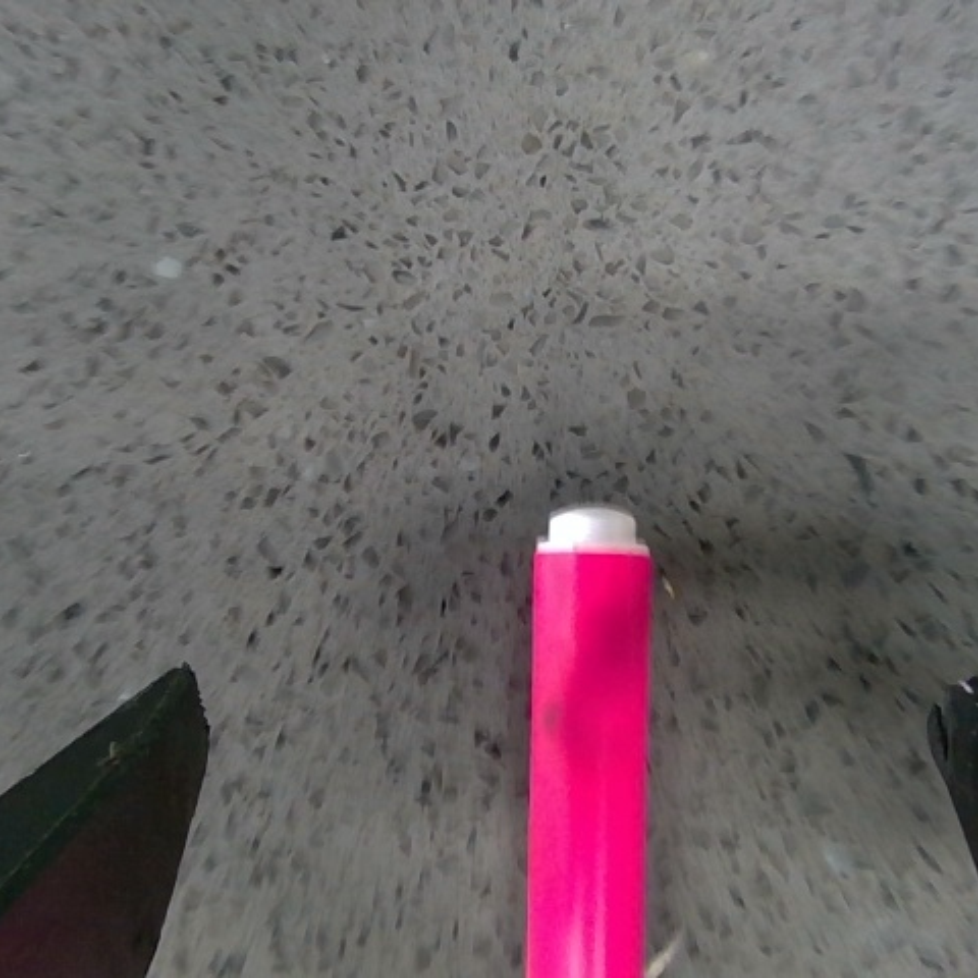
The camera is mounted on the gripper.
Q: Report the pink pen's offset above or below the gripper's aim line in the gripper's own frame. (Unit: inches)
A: 0.4 inches up.
